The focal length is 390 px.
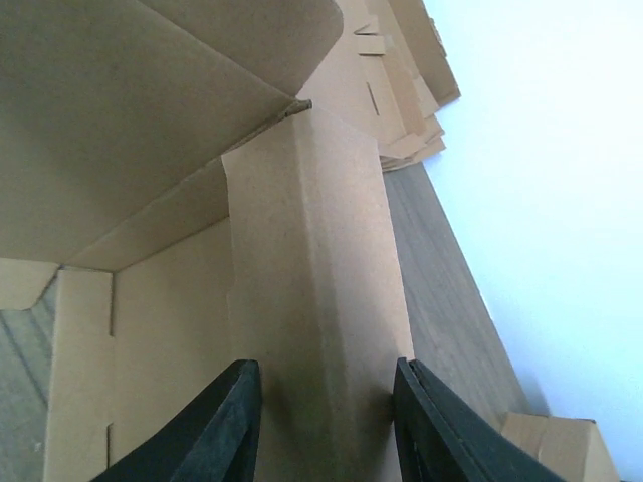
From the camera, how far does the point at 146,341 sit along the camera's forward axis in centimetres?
20.5

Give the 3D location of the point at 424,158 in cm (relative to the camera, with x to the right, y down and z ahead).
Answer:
(15.1, -11.9, 56.3)

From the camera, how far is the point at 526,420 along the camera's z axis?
527mm

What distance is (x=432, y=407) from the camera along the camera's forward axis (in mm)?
69

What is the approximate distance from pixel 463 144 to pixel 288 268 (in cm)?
54.2

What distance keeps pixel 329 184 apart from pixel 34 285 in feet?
0.654

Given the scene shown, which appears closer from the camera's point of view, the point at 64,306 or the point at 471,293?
the point at 64,306

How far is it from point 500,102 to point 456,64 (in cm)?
8.2

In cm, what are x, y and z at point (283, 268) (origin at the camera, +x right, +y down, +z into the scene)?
(-0.9, 0.7, 10.1)

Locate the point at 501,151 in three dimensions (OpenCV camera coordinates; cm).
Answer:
(25.4, -12.5, 54.2)

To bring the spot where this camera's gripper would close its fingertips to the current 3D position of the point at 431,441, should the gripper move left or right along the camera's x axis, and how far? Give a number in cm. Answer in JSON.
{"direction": "right", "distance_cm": 1.8}

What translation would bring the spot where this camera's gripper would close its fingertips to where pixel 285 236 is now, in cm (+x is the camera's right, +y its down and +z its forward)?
(-1.0, -3.6, 0.6)

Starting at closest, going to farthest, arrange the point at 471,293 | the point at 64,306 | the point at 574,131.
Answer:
1. the point at 64,306
2. the point at 574,131
3. the point at 471,293

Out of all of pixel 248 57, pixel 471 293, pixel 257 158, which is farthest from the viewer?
pixel 471 293

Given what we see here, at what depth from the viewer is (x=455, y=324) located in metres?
0.524

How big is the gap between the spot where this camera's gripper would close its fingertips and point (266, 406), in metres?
0.017

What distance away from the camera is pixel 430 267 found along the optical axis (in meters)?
0.520

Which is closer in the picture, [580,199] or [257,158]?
[257,158]

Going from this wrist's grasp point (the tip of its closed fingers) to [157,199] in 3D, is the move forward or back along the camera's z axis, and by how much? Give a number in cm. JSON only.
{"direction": "forward", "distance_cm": 4.9}

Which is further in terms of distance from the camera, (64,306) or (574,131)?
(574,131)

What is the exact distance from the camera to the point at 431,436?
6.7 centimetres

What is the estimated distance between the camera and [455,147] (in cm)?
58.1

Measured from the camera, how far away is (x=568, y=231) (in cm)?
52.2

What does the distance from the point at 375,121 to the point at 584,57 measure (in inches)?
9.86

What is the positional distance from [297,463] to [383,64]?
53.1cm

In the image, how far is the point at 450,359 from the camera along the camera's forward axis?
490 mm
